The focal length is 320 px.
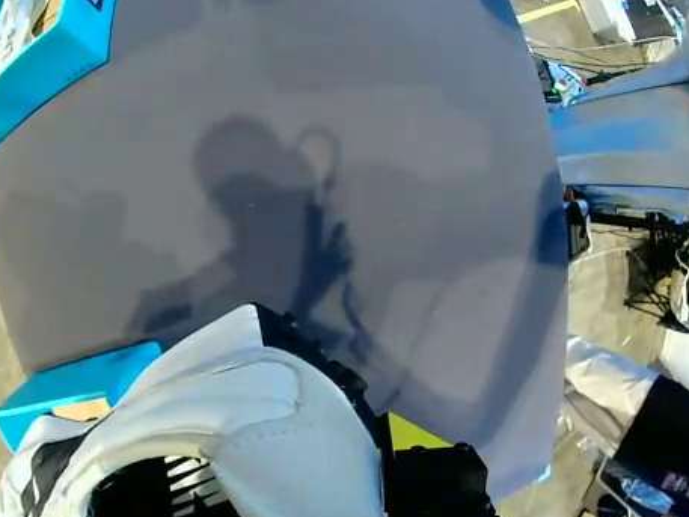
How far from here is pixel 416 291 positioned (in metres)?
0.409

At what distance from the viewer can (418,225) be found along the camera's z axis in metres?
0.398

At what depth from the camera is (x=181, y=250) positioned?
13.90 inches

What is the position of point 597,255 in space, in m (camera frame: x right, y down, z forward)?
(1.433, -0.062, 1.398)

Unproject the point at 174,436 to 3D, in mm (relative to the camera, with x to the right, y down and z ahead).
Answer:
(-48, 46, 68)

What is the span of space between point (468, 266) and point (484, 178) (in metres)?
0.126

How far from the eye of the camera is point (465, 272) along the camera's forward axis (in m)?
0.417

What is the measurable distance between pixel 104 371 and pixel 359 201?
369 mm

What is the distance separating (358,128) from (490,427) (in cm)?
53.0

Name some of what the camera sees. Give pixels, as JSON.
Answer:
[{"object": "white shoe", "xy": [249, 454]}]

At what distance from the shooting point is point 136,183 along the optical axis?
0.332 m

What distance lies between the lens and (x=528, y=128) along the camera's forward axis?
1.331ft

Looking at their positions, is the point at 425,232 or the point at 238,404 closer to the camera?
the point at 238,404

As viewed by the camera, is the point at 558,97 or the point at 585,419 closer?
the point at 585,419

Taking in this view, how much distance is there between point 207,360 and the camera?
4.03 inches

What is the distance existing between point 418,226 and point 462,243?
69 millimetres

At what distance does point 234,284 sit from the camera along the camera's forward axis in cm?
36.9

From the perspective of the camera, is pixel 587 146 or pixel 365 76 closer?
pixel 365 76
